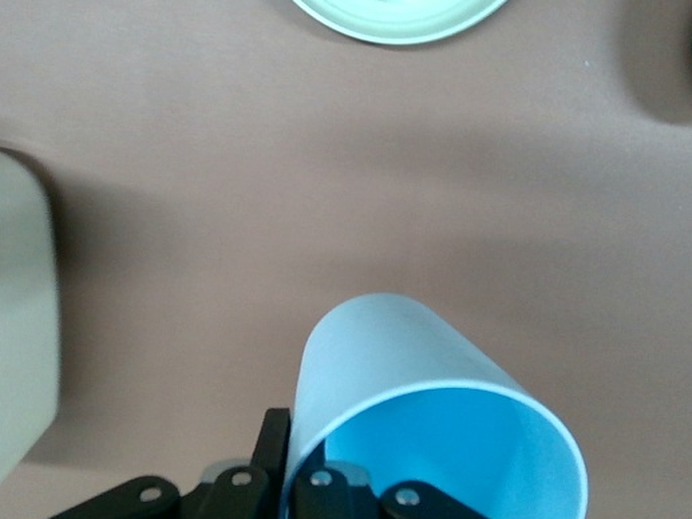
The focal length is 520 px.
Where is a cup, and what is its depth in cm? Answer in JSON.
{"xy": [470, 422], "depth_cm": 18.8}
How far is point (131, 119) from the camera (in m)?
0.377
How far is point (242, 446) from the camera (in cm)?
46.8
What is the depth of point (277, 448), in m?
0.136
